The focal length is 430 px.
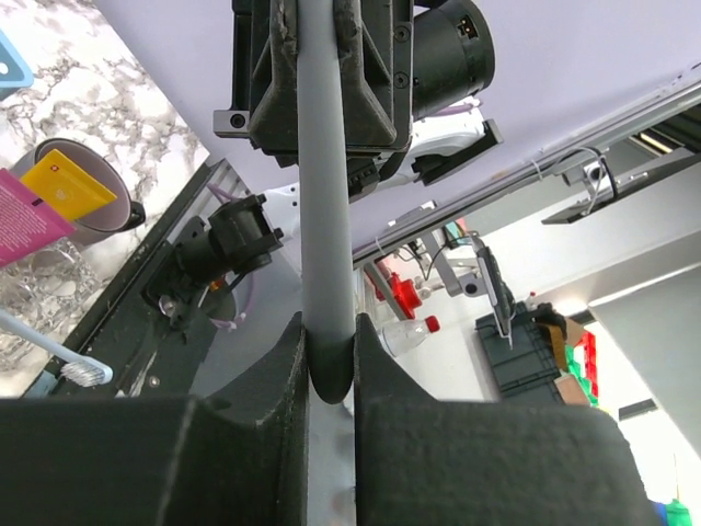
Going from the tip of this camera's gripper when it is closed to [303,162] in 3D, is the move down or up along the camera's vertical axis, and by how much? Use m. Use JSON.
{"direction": "up", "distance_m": 0.044}

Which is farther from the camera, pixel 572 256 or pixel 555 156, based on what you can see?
pixel 572 256

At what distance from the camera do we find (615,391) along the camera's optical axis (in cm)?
258.2

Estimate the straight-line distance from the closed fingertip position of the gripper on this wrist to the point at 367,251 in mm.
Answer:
738

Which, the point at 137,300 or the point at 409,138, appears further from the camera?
the point at 137,300

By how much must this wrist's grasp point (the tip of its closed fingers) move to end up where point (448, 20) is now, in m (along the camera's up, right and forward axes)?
(0.158, 0.060, 0.090)

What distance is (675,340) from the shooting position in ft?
8.633

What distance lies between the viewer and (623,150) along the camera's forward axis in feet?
10.949

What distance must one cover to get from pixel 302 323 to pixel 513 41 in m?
0.728

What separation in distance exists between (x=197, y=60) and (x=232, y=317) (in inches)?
17.50

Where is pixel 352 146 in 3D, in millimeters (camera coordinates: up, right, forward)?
(44, -1, 153)

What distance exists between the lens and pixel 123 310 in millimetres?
462

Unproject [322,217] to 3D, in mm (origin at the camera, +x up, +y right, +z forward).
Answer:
(13, -8, 107)

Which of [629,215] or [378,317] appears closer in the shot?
[378,317]

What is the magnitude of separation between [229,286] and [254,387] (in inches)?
23.33

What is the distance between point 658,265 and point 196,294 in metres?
3.221

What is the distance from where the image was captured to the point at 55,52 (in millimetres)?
532

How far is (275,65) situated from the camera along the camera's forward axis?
96 mm

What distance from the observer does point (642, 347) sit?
269.4 centimetres

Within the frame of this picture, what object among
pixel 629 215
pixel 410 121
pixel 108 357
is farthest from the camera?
pixel 629 215

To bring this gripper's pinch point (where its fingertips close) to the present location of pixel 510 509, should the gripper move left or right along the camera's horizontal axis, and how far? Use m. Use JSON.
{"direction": "right", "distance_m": 0.018}

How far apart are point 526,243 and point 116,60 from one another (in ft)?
10.296

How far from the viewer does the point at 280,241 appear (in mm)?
529

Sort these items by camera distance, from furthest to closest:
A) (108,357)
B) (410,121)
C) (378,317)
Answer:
(378,317), (108,357), (410,121)

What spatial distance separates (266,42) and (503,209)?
3.749 m

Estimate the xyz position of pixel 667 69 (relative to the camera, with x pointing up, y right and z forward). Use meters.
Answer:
(0.333, 0.525, 0.710)

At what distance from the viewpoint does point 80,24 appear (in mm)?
602
